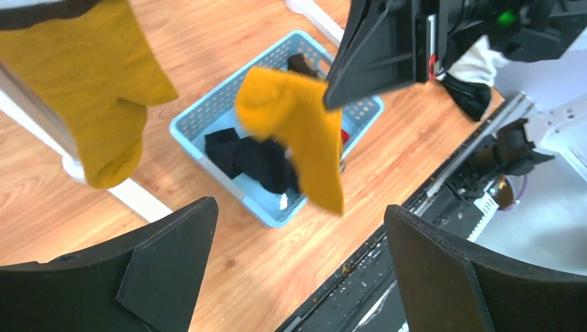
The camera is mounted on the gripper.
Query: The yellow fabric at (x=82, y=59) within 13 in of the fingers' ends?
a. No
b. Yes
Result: b
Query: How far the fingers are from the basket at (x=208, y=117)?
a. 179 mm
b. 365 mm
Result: b
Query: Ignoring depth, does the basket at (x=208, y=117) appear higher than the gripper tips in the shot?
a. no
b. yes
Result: b
